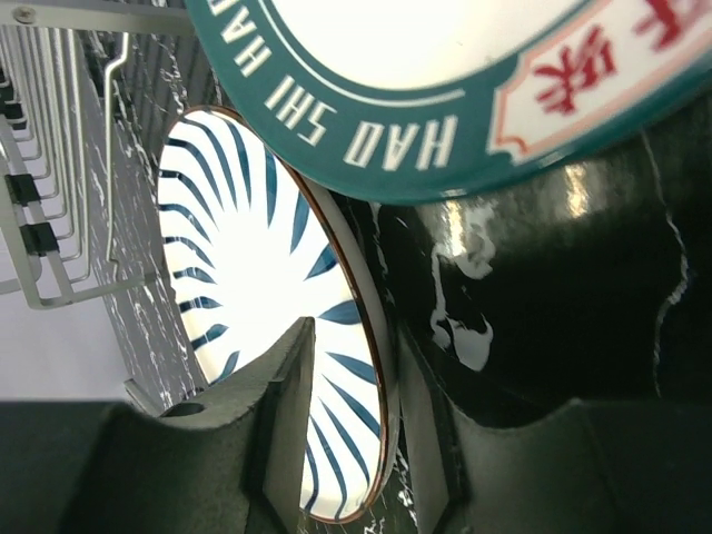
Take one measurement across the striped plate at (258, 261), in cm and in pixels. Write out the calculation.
Physical span ≈ 18.8 cm
Edges: (197, 109), (363, 509)
Apparent span = √((363 − 197)² + (509 − 109)²) = 433 px
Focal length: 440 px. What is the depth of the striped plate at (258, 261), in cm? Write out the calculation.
Depth = focal length × physical span / apparent span = 440 × 18.8 / 433 = 19.1 cm
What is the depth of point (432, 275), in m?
0.14
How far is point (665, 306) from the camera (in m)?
0.09
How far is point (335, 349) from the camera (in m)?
0.17
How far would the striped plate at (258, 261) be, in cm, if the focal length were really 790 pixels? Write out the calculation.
Depth = focal length × physical span / apparent span = 790 × 18.8 / 433 = 34.3 cm
